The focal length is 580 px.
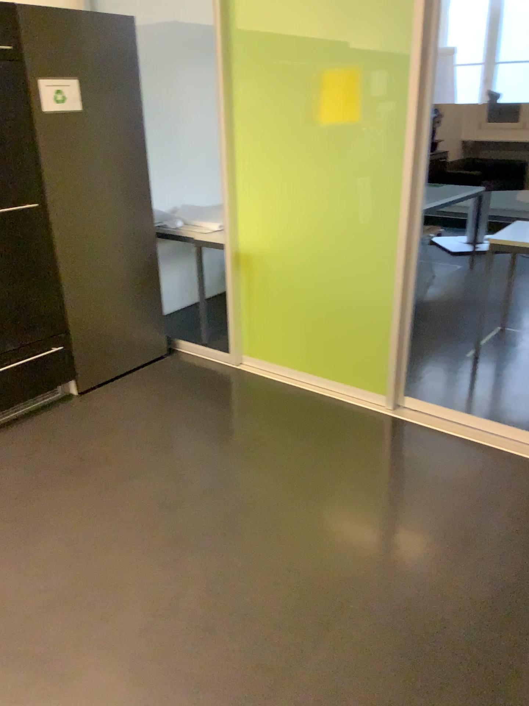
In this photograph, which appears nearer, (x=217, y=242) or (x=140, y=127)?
(x=140, y=127)

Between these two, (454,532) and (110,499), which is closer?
(454,532)

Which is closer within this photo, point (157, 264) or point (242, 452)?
point (242, 452)

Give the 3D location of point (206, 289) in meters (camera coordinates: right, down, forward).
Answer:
(-0.37, -0.36, 3.79)

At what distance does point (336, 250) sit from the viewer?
114 inches

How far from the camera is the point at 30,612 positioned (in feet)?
6.01

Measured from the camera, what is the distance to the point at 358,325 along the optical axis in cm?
297

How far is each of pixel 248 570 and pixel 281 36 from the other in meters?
2.32

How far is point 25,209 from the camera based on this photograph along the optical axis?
9.00ft

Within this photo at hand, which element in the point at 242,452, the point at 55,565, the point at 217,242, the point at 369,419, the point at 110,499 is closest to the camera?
the point at 55,565

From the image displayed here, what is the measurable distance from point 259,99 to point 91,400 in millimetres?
1795

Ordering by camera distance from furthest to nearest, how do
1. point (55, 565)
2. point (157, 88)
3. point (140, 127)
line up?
point (157, 88) → point (140, 127) → point (55, 565)

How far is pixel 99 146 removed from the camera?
118 inches

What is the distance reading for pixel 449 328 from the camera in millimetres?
4012

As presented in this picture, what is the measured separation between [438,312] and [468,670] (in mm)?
3033

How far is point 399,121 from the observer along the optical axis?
2.50 m

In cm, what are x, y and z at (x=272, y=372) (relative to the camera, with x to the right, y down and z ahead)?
(5, 16, 339)

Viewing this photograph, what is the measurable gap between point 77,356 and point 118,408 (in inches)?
15.2

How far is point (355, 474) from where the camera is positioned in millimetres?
2494

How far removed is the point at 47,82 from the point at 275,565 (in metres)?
2.32

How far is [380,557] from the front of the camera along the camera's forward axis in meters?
2.03

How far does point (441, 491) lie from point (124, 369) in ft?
6.43

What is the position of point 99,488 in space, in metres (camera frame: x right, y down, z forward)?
(-0.68, 0.59, 2.43)
